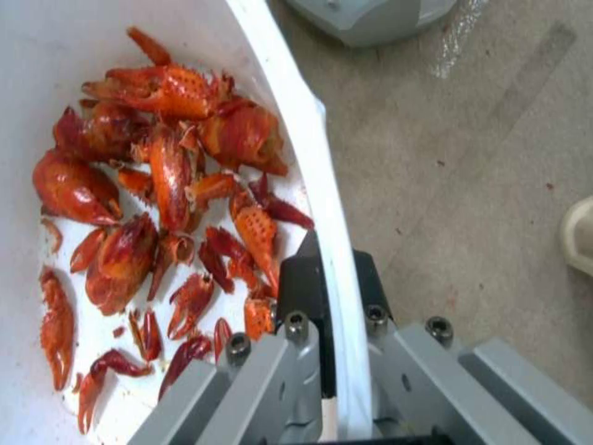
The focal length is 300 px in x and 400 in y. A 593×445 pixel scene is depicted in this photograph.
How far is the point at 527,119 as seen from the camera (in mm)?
657

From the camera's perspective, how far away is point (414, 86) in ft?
2.32

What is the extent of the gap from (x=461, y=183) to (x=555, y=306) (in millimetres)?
289

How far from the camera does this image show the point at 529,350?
692mm

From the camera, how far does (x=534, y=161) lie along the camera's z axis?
66.1 centimetres

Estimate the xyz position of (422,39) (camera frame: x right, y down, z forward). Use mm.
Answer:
(288, -315, 693)

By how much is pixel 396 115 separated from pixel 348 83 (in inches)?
5.24

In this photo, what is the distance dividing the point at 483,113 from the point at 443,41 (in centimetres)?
15.2

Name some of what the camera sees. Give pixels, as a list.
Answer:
- shrimp (167, 179)

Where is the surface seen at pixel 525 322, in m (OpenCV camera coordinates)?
(0.527, 0.176, 0.692)

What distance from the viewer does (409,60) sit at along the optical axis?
27.76 inches

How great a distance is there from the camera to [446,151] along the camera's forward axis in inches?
27.65

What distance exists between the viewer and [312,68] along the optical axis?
76.5 centimetres

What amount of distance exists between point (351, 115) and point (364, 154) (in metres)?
0.08

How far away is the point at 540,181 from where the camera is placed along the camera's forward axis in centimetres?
66.1
